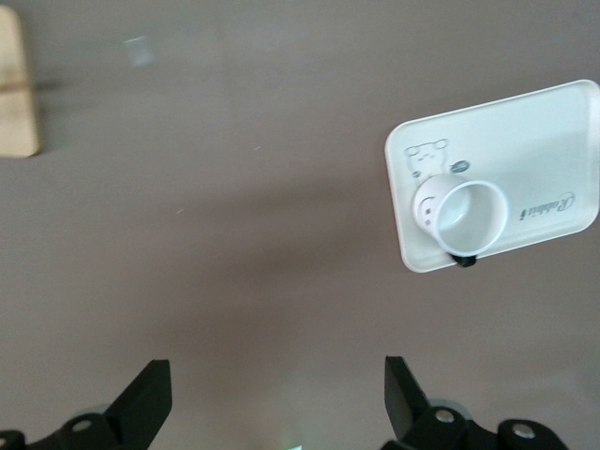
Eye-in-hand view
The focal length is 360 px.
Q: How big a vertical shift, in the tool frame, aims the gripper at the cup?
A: Up 56 mm
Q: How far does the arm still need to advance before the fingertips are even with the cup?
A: 364 mm
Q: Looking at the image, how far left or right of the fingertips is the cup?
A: Right 238 mm
